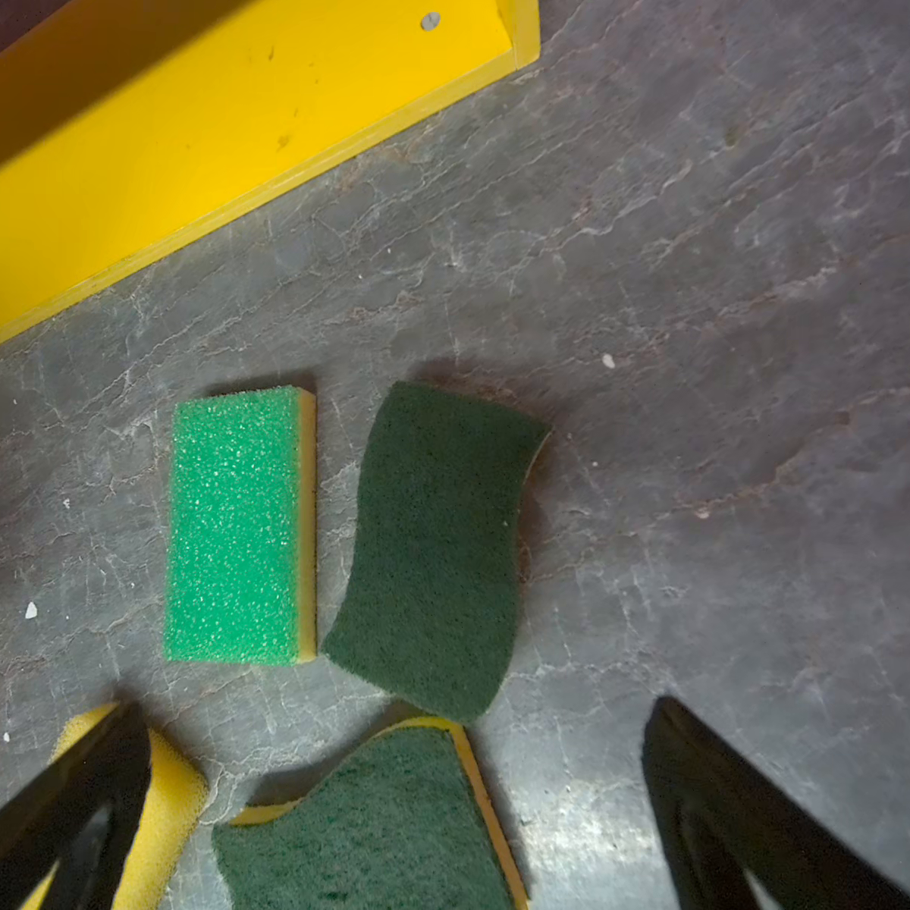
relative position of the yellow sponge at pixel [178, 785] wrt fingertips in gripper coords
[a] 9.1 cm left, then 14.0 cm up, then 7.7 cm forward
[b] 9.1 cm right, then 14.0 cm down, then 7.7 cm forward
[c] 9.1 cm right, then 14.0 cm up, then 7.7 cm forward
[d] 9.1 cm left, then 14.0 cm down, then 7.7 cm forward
[d] 9.1 cm left, then 14.0 cm down, then 7.7 cm forward

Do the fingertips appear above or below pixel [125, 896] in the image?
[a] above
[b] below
[a] above

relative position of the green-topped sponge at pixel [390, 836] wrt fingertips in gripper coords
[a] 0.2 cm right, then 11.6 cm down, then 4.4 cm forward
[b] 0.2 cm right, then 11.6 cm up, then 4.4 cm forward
[a] 0.2 cm right, then 11.6 cm down, then 4.4 cm forward

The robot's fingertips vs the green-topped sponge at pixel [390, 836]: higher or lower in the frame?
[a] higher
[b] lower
[a] higher

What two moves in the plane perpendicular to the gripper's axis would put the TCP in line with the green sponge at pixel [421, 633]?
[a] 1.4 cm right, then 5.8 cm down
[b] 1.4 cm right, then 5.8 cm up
[a] 1.4 cm right, then 5.8 cm down

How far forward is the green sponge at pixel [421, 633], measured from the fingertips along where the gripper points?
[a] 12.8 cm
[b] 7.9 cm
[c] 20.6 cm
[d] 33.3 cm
[b] 7.9 cm

